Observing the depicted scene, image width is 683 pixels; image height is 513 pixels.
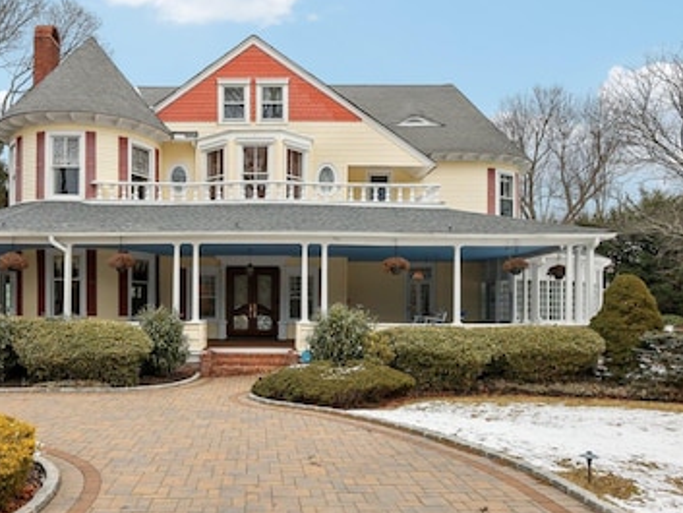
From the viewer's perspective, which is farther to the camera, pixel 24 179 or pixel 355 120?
pixel 355 120

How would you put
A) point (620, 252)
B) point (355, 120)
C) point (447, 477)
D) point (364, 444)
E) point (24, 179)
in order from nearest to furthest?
1. point (447, 477)
2. point (364, 444)
3. point (24, 179)
4. point (355, 120)
5. point (620, 252)

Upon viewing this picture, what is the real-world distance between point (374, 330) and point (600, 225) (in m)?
28.9

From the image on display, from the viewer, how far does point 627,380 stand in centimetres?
1413

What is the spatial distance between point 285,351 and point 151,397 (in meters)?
5.01

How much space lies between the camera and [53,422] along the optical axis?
8647 mm

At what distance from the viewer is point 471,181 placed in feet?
76.6

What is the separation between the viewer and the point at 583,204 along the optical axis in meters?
39.3

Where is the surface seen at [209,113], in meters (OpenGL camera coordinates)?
(-4.46, 4.75, -20.39)

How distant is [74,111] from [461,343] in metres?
12.6

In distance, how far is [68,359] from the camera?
12058 millimetres

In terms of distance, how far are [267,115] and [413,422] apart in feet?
45.5

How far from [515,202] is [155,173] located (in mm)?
13405

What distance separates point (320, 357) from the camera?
1309cm

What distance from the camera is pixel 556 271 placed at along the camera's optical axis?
1785 cm

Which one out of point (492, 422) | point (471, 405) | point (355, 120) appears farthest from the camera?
point (355, 120)

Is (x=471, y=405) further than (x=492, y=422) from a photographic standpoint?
Yes

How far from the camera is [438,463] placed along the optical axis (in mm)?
7135

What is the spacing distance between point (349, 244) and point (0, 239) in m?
8.99

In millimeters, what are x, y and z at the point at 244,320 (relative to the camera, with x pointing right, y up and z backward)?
(-3171, -2073, -19324)

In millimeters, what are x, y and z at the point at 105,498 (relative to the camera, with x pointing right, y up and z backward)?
(-2243, -2297, -5350)

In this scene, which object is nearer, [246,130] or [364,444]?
[364,444]

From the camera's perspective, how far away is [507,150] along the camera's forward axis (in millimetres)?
23504
